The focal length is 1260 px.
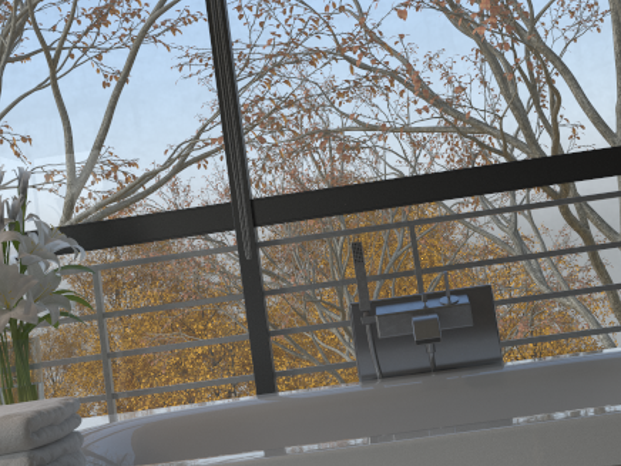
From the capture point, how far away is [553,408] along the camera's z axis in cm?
325

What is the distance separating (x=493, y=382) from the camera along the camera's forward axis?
3297 mm

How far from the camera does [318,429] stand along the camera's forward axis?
3306mm

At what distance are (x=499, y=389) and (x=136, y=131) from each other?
3227 millimetres

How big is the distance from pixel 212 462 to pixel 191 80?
4077 mm

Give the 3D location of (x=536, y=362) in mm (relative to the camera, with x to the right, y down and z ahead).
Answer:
(588, 334, 3344)

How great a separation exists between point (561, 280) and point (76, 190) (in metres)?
7.23

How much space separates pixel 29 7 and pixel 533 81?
6.56 m

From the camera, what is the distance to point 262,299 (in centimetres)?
410

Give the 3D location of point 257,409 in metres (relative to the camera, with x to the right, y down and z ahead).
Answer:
(-0.14, 0.46, 3.35)

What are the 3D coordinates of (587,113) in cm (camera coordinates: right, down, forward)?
(390, -169, 1773)

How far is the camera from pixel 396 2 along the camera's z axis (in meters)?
6.00

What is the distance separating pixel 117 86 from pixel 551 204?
937 cm

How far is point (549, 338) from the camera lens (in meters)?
7.09

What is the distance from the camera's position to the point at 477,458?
2161 millimetres

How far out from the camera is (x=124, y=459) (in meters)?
3.16

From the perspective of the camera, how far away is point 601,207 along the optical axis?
5641 mm
